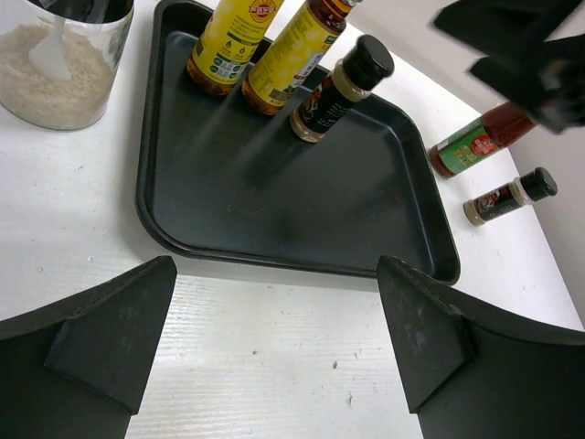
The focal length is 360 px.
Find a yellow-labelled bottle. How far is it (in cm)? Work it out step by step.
Pixel: (236, 27)
Opposite edges: (206, 25), (253, 51)
Apparent size = √((253 − 206)² + (51 − 25)²) = 54 px
Actual size ≈ 4.0 cm
Depth = focal length × actual size / apparent size = 360 × 4.0 / 54 = 26.7 cm
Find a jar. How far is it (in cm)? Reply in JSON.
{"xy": [96, 26], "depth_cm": 16.9}
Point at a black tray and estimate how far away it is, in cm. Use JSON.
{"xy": [232, 189], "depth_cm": 28.3}
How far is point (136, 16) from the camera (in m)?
0.301
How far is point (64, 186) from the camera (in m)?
0.212
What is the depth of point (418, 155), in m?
0.455
